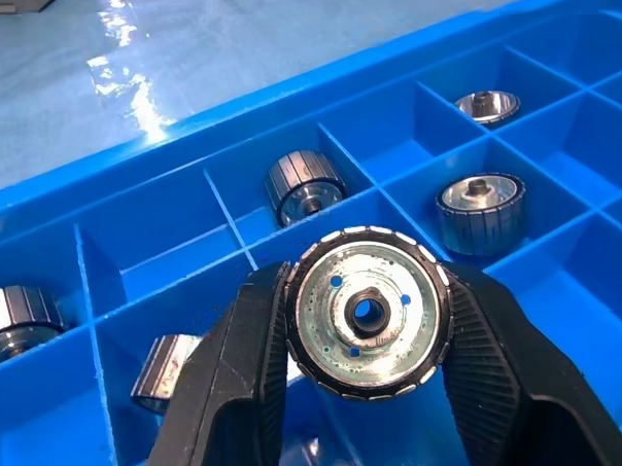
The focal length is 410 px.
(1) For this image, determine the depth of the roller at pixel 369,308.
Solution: approx. 3.5 inches
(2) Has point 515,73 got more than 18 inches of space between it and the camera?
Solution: no
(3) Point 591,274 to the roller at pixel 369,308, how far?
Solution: approx. 4.2 inches
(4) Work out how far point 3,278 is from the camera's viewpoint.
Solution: approx. 5.8 inches
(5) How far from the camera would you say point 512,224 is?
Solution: approx. 5.9 inches
